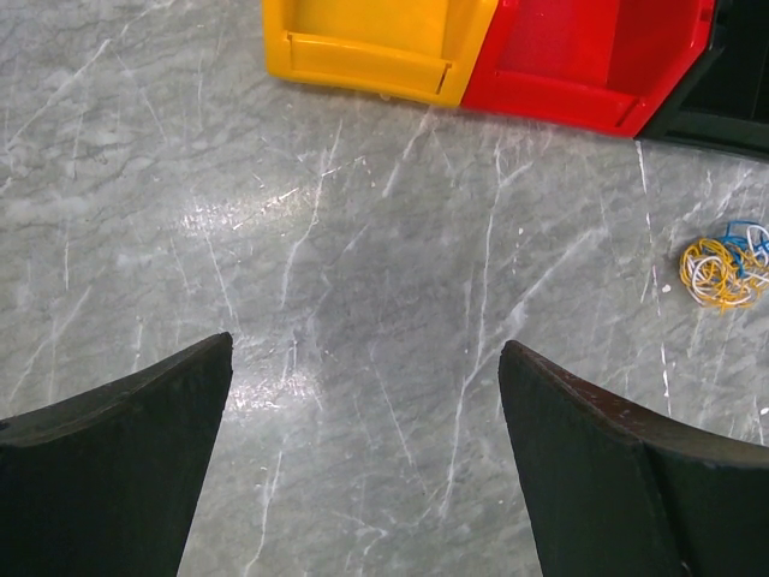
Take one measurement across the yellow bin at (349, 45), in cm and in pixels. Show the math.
True span ≈ 12.0 cm
Opposite edges: (266, 53), (477, 53)
Span in the image = 477 - 266 = 211 px
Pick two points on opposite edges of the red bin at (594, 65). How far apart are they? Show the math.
True span ≈ 12.2 cm
Opposite edges: (475, 68), (689, 68)
Span in the image = 689 - 475 = 214 px
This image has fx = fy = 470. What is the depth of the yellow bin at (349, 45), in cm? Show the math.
Depth = focal length × true span / span in the image = 470 × 12.0 / 211 = 26.7 cm
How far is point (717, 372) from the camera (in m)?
0.375
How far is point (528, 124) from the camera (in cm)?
33.0
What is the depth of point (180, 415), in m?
0.113
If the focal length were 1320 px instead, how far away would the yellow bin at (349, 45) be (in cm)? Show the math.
Depth = focal length × true span / span in the image = 1320 × 12.0 / 211 = 75.1 cm
